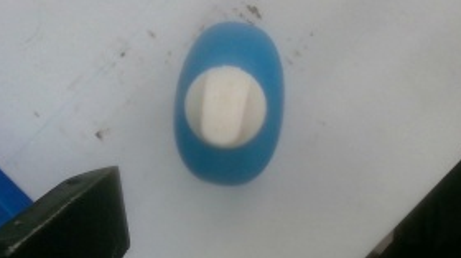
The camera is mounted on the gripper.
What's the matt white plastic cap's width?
31 mm.
